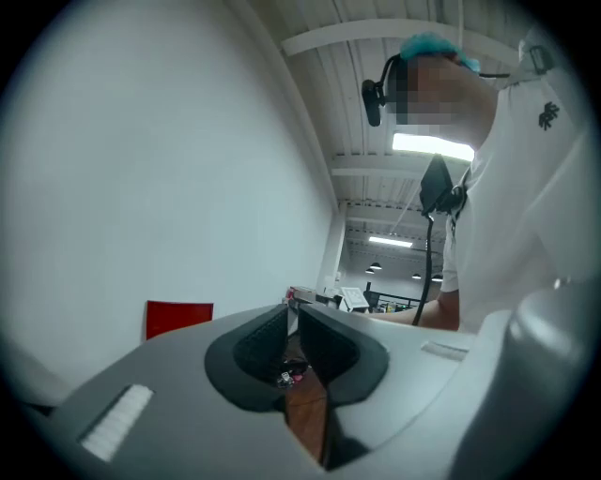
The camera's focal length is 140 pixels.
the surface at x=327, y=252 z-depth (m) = 2.245
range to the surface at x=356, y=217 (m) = 2.339
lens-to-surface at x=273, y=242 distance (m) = 0.961
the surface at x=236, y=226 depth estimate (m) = 0.655
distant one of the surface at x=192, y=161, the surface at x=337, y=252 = surface at x=337, y=252
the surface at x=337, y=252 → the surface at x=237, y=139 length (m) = 1.973
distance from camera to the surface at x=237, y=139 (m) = 0.549
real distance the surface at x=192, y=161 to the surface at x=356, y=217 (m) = 2.356
